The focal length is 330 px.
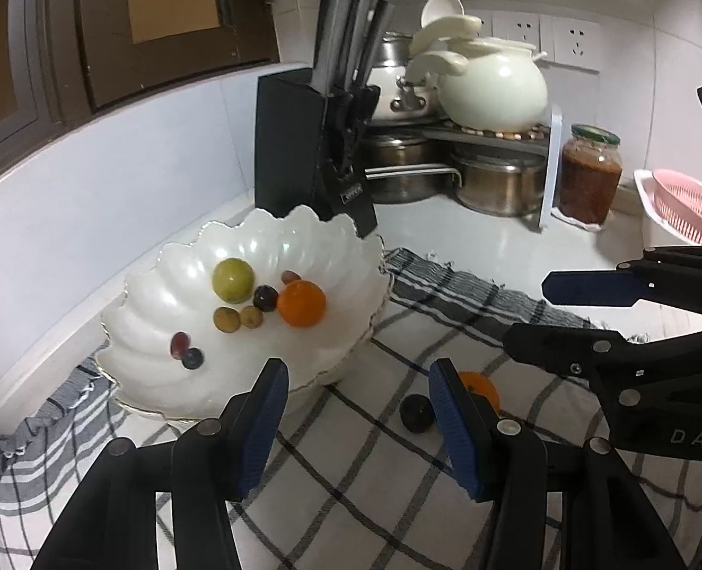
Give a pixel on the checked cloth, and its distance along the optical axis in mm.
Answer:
(362, 495), 184 mm

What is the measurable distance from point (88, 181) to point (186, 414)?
0.28 metres

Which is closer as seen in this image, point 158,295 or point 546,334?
point 546,334

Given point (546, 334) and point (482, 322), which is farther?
point (482, 322)

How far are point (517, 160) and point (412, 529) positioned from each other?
1.427 ft

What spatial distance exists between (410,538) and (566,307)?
0.862 ft

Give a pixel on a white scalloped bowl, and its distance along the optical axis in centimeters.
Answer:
(161, 325), 30.9 centimeters

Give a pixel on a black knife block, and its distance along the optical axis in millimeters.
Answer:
(309, 145), 327 millimeters

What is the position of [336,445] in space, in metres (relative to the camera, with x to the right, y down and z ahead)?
(-0.011, 0.116, 0.216)

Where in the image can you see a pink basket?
(696,214)

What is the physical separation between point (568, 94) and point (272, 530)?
0.68m

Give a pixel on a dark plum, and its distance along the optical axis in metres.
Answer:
(417, 413), 0.209 metres

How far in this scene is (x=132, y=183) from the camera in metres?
0.32

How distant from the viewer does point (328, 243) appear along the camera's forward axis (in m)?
0.35

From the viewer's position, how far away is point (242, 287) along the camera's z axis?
0.33 meters

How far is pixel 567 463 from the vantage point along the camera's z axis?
0.06 metres

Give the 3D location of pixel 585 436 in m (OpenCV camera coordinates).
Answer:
(0.177, 0.116, 0.180)

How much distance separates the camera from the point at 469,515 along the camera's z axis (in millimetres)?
160

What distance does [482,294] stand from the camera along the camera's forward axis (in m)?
0.32

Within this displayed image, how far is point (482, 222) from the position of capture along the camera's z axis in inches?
17.31

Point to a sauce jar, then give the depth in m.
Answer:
[590,177], 0.357 m

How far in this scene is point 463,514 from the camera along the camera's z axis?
0.531 feet

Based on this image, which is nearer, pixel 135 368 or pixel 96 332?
pixel 135 368
